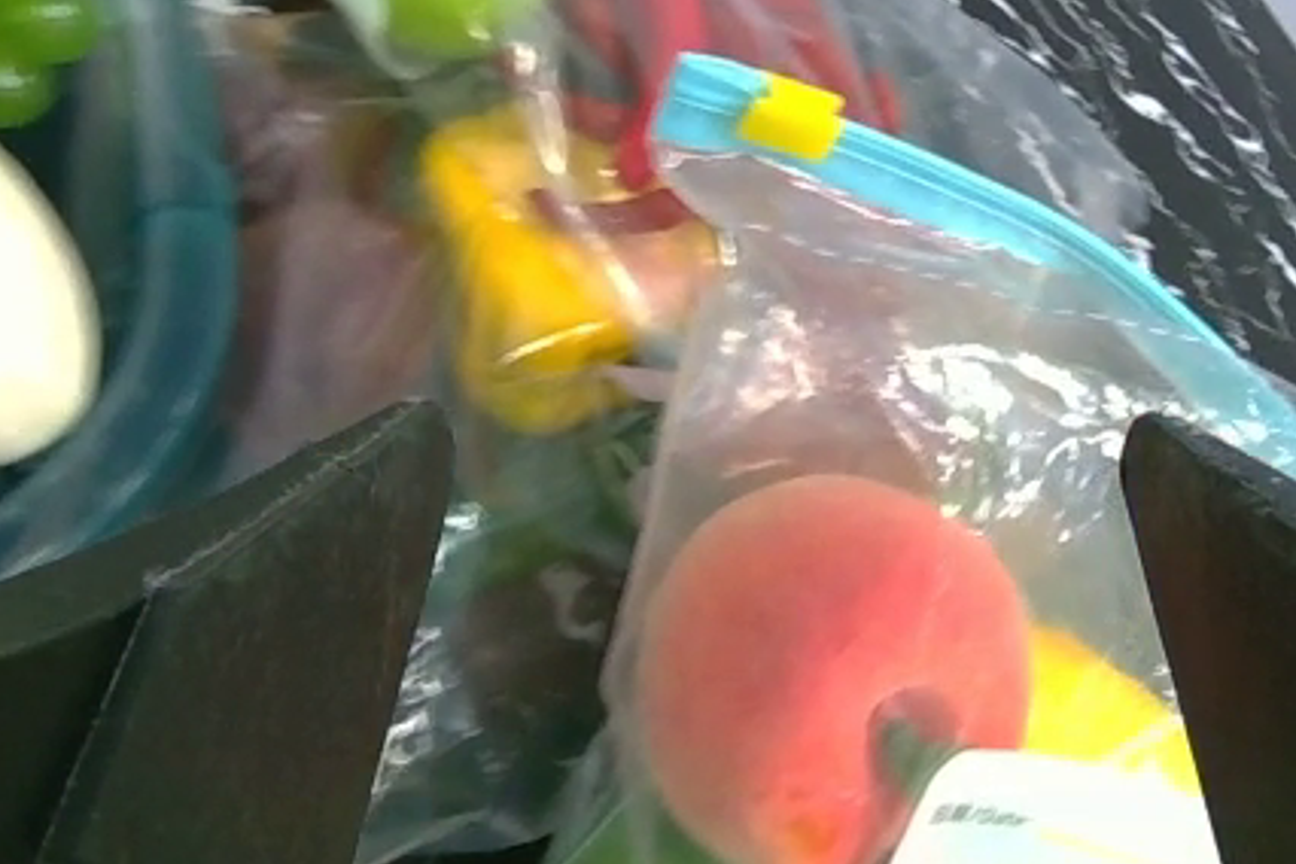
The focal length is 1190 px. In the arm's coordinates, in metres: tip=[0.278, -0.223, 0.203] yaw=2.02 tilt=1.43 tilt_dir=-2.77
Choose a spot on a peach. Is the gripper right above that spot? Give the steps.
Peach: pixel (825, 667)
Spot straight below the gripper: (468, 662)
Gap right in the image ≈ 0.044 m
Gap up in the image ≈ -0.008 m
Image right, in the arm's axes = (cos(yaw), sin(yaw)) = (cos(2.02), sin(2.02)) = (-0.434, 0.901)
Image up, in the arm's axes = (-sin(yaw), cos(yaw)) = (-0.901, -0.434)
Move = gap right × image right + gap up × image up = 0.044 × (-0.434, 0.901) + (-0.008) × (-0.901, -0.434) = (-0.012, 0.043) m
Goal = tip + move = (0.278, -0.223) + (-0.012, 0.043) = (0.266, -0.180) m
Length of the move = √((-0.012)² + 0.043²) = 0.045 m
Lined up (within 0.02 m)? 0.045 ≥ 0.02, so no
